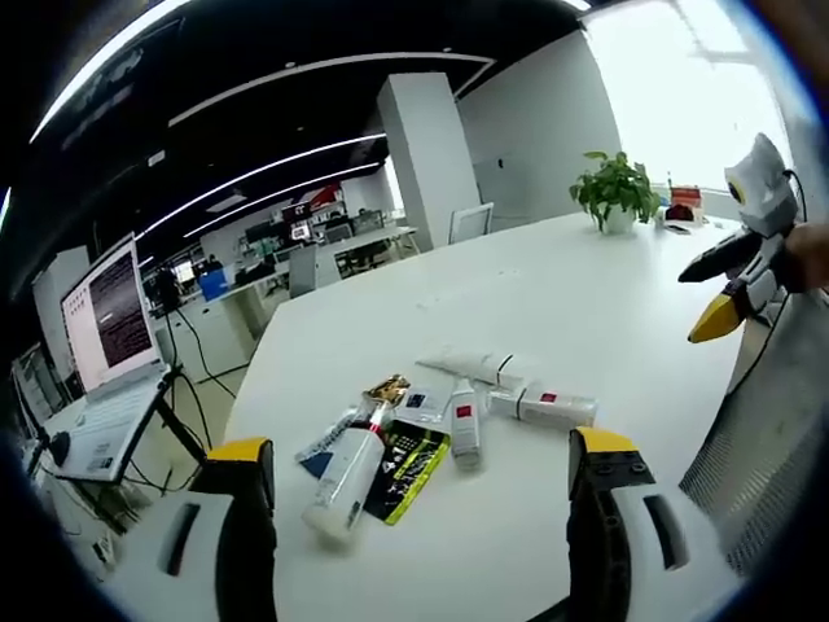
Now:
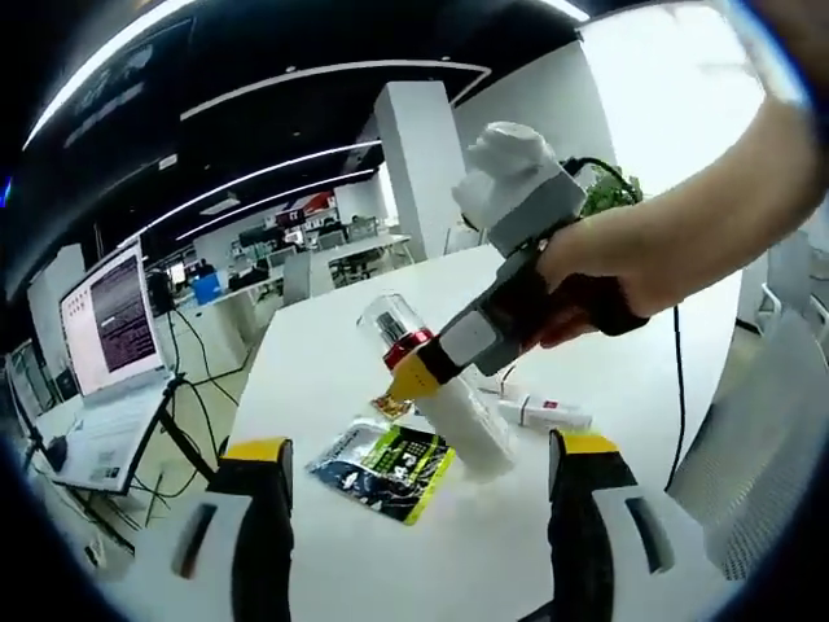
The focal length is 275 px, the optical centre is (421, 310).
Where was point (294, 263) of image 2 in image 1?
[300, 257]
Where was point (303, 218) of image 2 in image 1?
[310, 212]
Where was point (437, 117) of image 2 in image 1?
[441, 108]
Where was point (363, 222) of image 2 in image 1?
[369, 214]
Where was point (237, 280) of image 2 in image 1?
[244, 275]
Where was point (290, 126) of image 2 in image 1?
[294, 121]
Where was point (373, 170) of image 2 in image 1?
[379, 163]
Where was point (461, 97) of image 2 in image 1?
[465, 88]
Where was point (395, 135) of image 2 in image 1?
[399, 127]
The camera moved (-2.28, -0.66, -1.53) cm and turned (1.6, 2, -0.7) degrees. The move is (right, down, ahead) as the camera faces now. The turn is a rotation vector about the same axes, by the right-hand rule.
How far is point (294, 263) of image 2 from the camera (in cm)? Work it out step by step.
Match in image 1: (300, 257)
Lens distortion: too large to triangulate
Estimated depth ≈ 205.7 cm
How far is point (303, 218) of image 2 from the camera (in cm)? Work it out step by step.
Match in image 1: (310, 212)
Lens distortion: too large to triangulate
Estimated depth ≈ 473.1 cm
